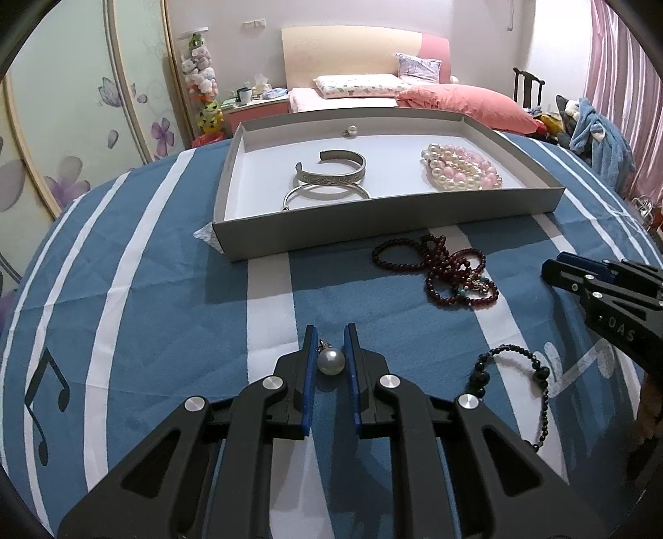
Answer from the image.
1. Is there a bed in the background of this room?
Yes, there is.
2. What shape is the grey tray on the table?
Rectangular
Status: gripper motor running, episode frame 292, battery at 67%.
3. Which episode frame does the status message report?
Frame 292
4. Depth estimate for the pearl pendant at (x=330, y=360), please.
4.5 inches.
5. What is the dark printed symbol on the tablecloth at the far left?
A music note
6. The grey tray at (x=385, y=224) is how far from the camera?
6.4 inches.
